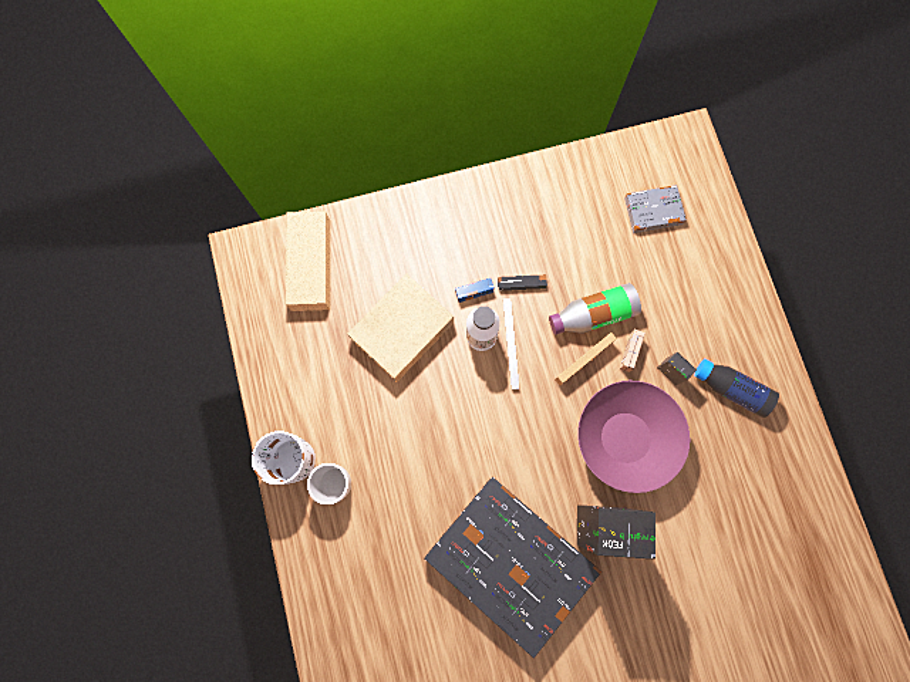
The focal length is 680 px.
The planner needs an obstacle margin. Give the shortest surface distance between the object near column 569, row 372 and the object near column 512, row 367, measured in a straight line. 5 centimeters
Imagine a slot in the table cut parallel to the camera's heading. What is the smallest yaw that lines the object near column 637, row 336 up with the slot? 23°
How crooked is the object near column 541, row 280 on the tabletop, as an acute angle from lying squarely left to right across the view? 3°
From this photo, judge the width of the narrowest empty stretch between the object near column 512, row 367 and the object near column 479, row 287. 2 centimeters
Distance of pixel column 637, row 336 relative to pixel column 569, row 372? 12 centimeters
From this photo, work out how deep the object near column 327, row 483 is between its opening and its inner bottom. 5 centimeters
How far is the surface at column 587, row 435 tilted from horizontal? 48°
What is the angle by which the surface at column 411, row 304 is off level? 0°
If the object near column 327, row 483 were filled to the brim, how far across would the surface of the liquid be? 5 centimeters
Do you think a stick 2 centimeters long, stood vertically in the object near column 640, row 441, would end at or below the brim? yes
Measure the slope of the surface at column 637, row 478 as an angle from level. 47°
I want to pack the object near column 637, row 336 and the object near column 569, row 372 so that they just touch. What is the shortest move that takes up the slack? 2 centimeters
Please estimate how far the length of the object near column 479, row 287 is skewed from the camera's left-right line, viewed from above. 17°
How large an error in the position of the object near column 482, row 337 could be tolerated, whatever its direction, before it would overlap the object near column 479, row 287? 4 centimeters
